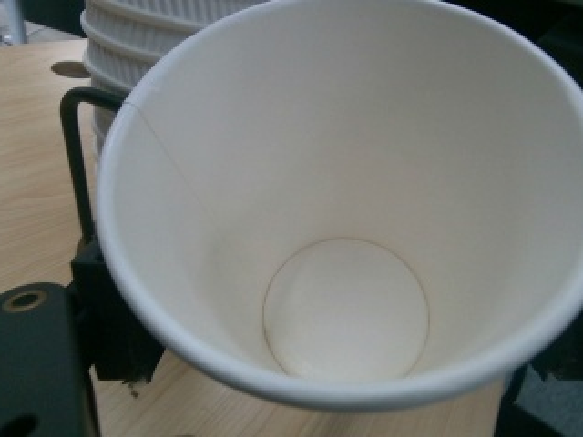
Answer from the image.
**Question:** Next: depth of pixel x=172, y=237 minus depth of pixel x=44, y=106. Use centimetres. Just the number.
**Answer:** -30.0

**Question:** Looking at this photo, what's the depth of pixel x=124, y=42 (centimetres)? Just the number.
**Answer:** 15.0

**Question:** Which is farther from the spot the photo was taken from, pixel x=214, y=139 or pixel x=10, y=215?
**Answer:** pixel x=10, y=215

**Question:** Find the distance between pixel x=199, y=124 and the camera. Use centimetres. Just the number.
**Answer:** 8.6

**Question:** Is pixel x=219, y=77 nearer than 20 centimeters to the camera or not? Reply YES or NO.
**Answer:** YES

